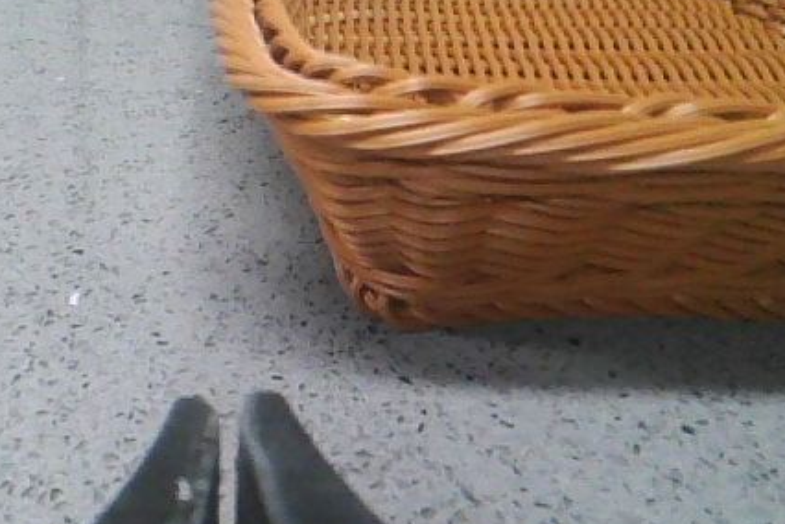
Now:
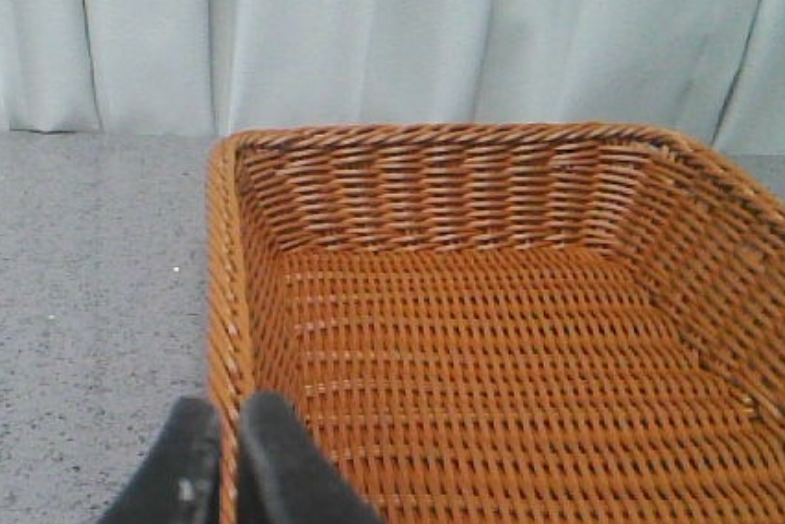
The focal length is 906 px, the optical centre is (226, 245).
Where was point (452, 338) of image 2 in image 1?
out of view
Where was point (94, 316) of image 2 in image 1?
out of view
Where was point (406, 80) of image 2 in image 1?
out of view
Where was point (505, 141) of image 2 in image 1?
out of view
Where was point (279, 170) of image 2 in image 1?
out of view
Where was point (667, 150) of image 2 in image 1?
out of view
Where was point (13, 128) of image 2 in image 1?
out of view
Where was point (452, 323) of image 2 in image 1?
out of view
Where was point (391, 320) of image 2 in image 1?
out of view
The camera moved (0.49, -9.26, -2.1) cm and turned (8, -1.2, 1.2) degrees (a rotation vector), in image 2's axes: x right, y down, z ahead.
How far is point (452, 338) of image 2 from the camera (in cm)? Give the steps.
Same point in image 1: out of view, so can't triangulate
Depth ≈ 39.0 cm
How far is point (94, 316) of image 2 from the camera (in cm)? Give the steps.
Same point in image 1: out of view, so can't triangulate
Depth ≈ 42.6 cm
